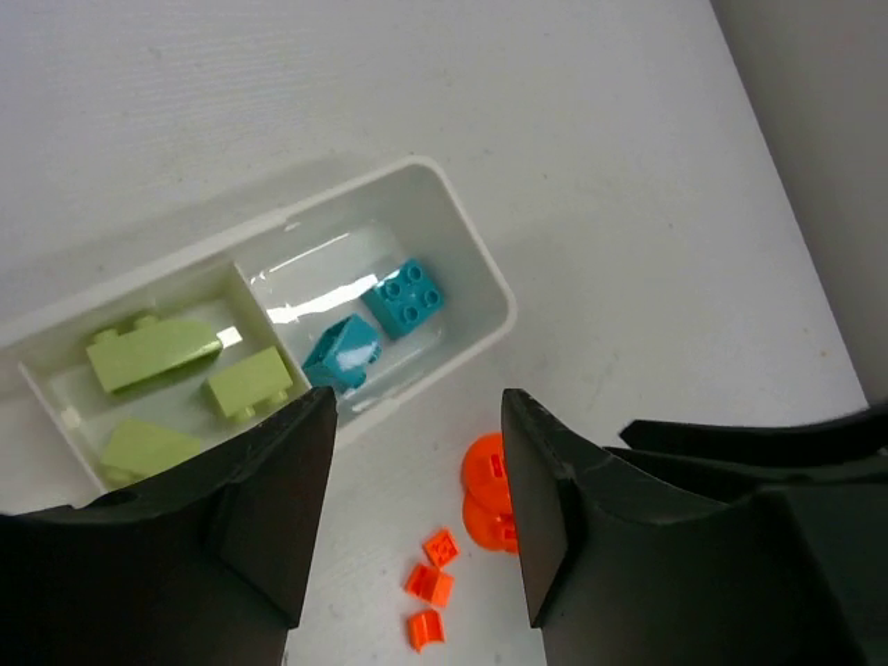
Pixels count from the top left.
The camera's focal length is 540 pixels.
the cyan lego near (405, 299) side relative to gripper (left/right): left
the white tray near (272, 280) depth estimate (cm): 28.0
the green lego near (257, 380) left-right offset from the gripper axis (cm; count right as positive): -7.7
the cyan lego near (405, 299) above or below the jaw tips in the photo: above
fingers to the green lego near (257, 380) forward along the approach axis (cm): 5.4
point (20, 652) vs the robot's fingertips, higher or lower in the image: lower
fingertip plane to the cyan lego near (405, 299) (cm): 12.0
